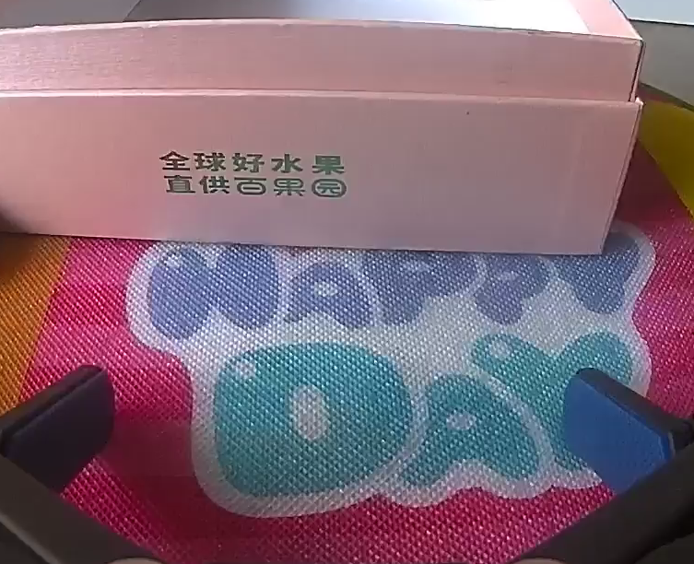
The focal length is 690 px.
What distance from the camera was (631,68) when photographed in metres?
0.158

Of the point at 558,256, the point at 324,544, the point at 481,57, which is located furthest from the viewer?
the point at 558,256

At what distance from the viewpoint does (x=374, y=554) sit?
0.429 ft

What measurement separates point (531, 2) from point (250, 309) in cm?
18.8

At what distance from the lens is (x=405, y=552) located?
13.0 centimetres

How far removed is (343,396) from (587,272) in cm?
8.2

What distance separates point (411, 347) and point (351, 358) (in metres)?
0.015

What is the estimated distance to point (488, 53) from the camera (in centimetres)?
15.7

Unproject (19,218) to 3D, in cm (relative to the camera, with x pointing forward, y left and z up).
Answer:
(19.7, 10.2, 1.8)

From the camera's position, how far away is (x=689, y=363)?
0.163 metres

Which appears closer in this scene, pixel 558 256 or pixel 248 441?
pixel 248 441

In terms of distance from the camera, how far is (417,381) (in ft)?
0.536

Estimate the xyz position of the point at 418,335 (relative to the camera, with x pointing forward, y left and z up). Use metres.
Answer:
(0.174, -0.018, -0.014)

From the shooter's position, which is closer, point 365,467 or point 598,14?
point 365,467

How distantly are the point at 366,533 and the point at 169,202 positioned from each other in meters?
0.107

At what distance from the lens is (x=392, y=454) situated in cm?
14.8

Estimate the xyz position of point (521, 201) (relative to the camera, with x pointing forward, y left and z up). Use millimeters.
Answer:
(182, -47, 21)

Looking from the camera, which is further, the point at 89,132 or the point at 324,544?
the point at 89,132

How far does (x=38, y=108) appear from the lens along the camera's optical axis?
0.561ft

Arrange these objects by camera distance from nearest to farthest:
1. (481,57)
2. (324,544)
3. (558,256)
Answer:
(324,544) → (481,57) → (558,256)

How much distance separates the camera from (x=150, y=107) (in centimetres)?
17.1

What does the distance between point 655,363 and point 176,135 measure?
13.9 centimetres
